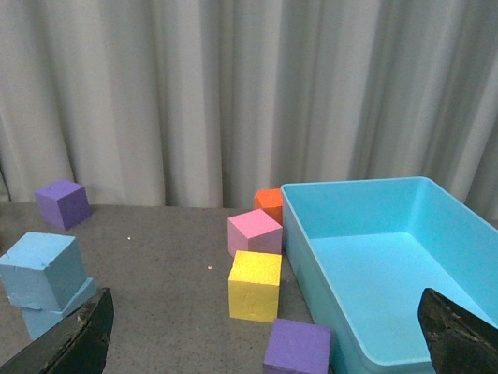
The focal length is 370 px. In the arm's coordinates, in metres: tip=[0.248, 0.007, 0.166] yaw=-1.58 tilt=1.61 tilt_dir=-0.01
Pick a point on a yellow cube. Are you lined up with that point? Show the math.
Yellow cube: at (256, 275)
Going straight down, the gripper lands: below the image
Gap right in the image ≈ 0.017 m
Gap up in the image ≈ 0.272 m
Image right, in the arm's axes = (cos(yaw), sin(yaw)) = (cos(-1.58), sin(-1.58)) = (-0.009, -1.000)
Image up, in the arm's axes = (-sin(yaw), cos(yaw)) = (1.000, -0.009)
Move = gap right × image right + gap up × image up = 0.017 × (-0.009, -1.000) + 0.272 × (1.000, -0.009) = (0.272, -0.019) m
New position = tip + move = (0.248, 0.007) + (0.272, -0.019) = (0.520, -0.012) m
Distance to move = √(0.272² + (-0.019)²) = 0.273 m
Lined up (within 0.02 m)? 0.273 ≥ 0.02, so no
